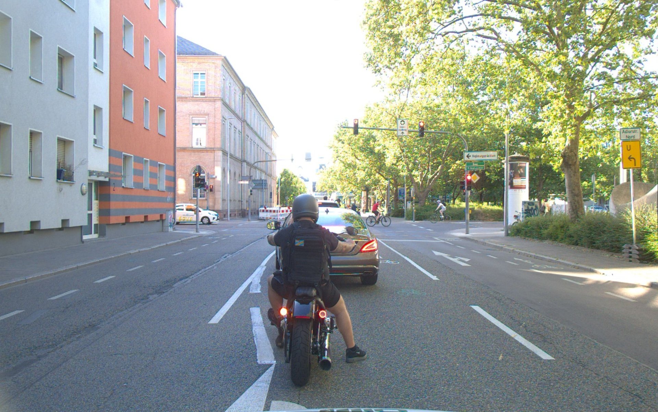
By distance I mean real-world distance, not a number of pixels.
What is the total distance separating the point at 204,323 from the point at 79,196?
13792 millimetres

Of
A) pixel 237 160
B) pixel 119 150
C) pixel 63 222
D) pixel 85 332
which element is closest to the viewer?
pixel 85 332

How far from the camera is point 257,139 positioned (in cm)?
7226

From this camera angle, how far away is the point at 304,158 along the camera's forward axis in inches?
2039

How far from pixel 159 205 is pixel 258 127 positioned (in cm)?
4570

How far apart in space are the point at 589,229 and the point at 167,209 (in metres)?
20.9

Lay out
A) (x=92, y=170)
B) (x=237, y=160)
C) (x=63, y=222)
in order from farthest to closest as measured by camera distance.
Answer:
(x=237, y=160) → (x=92, y=170) → (x=63, y=222)

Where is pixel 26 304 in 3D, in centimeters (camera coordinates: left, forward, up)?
(489, 879, -153)

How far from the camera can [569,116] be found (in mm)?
21061

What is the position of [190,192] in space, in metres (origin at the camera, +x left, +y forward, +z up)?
(12.55, 48.10, 0.82)

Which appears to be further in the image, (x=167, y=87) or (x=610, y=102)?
(x=167, y=87)

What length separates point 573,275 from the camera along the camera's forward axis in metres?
12.8

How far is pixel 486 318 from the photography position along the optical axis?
777 cm

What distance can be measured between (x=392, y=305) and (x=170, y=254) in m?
10.6

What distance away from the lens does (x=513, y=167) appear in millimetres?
32235

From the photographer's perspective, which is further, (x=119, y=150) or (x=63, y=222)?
(x=119, y=150)

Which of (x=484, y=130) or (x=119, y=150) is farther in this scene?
(x=484, y=130)

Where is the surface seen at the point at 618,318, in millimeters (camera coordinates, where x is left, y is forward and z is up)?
(-4029, 7851, -1561)

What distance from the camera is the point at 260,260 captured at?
15.4 metres

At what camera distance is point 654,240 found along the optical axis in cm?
1472

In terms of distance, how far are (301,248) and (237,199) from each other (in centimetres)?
5321

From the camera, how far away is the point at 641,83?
21.2 meters

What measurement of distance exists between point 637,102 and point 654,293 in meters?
12.9
